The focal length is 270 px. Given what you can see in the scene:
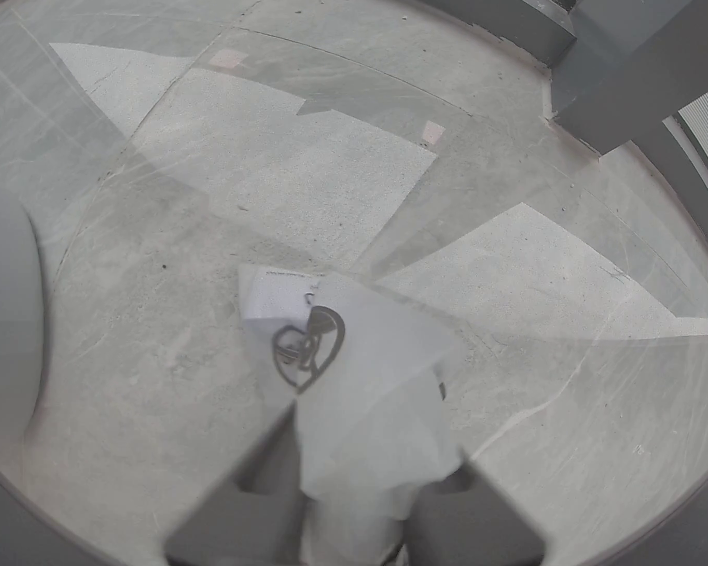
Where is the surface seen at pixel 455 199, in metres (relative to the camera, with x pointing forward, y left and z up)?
(0.157, -0.064, 0.051)

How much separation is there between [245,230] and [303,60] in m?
0.136

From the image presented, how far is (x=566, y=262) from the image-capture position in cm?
16.4

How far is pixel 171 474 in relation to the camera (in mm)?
110

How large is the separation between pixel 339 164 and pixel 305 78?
7.6cm

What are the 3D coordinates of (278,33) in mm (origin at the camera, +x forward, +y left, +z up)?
(154, 59, 194)

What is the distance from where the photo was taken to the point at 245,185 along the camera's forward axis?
13.8 centimetres

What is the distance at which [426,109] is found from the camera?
0.539ft

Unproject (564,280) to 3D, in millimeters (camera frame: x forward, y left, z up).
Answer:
(162, -148, -2)

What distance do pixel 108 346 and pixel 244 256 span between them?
0.093 metres

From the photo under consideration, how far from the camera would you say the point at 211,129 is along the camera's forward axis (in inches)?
5.42

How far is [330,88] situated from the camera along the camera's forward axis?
6.09 inches

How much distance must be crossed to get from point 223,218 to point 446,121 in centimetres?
16.2

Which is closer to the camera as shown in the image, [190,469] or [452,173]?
[190,469]

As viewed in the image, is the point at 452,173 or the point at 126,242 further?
the point at 452,173

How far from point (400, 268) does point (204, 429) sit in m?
0.133

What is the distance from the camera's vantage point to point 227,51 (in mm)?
146

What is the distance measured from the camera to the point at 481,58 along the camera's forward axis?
18.3cm

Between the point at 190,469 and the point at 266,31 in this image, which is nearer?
the point at 190,469

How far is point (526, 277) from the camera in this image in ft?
0.516

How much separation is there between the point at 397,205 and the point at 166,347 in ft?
0.485
